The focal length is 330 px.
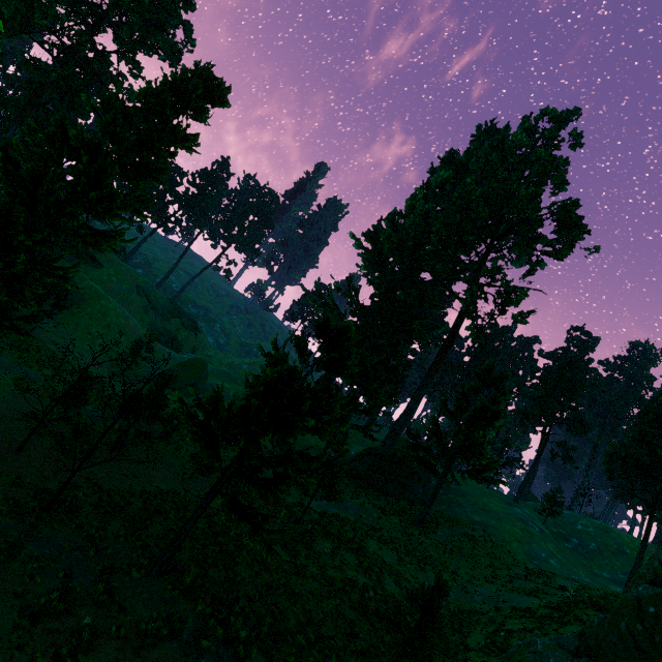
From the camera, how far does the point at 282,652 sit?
10492mm

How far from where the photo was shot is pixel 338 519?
968 inches

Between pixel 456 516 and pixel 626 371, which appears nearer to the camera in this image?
pixel 456 516

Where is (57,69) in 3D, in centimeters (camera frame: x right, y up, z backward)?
(-3175, 3030, -3841)

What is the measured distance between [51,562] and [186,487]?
42.0ft

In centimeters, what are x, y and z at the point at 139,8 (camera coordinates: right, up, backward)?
(-2313, 3885, -3991)

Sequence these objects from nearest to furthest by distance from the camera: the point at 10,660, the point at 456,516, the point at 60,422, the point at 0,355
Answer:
the point at 10,660
the point at 60,422
the point at 0,355
the point at 456,516

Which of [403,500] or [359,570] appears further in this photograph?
[403,500]

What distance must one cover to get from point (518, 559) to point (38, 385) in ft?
140

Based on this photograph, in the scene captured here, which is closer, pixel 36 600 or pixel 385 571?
pixel 36 600

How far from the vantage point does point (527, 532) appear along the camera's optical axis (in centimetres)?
3512

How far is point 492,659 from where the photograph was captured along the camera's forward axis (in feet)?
46.8

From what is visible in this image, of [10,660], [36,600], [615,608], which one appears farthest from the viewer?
[615,608]

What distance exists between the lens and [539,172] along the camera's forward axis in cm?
4609

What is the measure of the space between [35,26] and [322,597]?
201 ft

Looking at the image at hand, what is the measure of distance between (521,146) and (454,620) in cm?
5579

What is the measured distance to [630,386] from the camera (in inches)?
2768

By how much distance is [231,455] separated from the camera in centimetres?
3125

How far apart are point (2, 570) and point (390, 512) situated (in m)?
26.3

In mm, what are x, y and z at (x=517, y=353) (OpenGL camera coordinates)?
(43362, -5165, -76875)

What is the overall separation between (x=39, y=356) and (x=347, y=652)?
32363 millimetres

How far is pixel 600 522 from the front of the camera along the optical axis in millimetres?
51250

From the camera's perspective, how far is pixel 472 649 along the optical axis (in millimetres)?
15250
